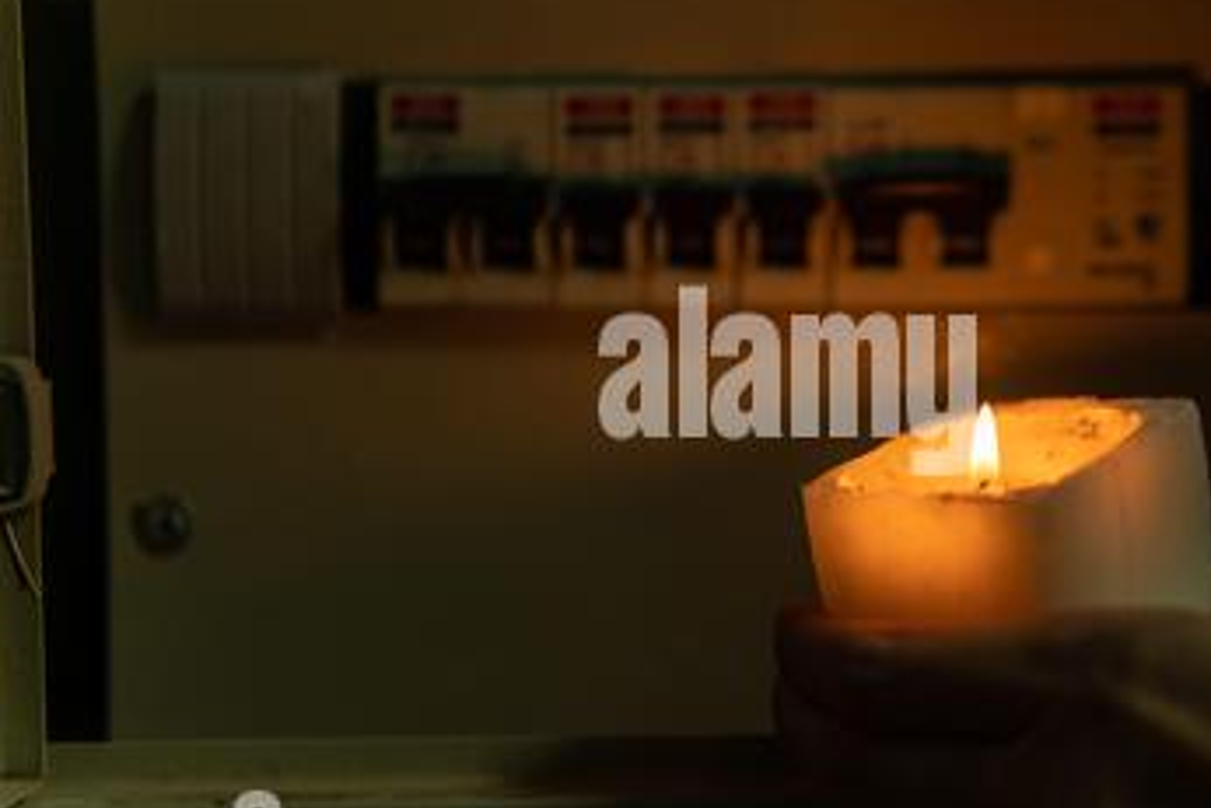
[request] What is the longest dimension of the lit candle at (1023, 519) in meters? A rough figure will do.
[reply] 0.07 m
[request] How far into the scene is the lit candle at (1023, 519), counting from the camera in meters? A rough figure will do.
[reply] 0.52 m
